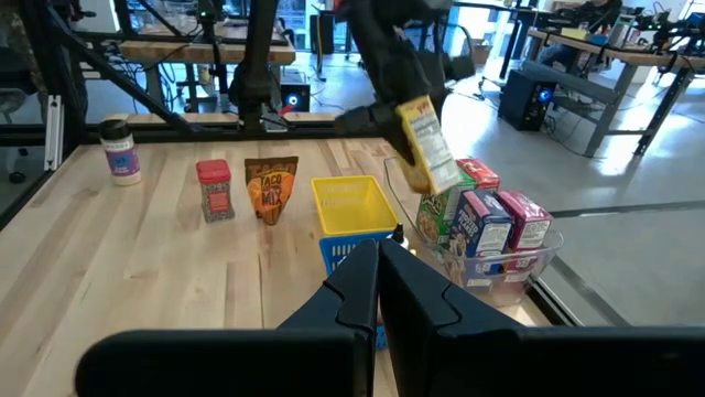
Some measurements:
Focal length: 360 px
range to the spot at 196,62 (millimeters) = 1584
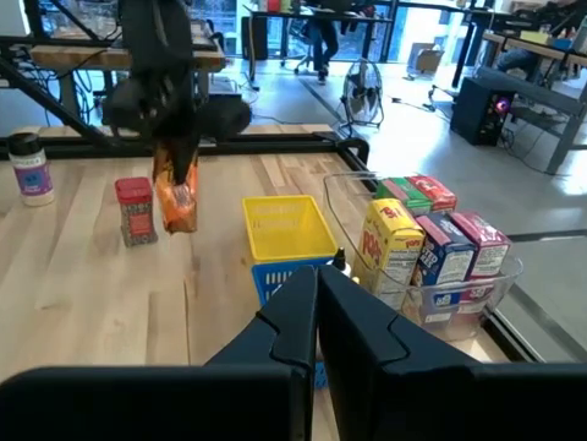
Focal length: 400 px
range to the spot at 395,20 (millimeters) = 4820
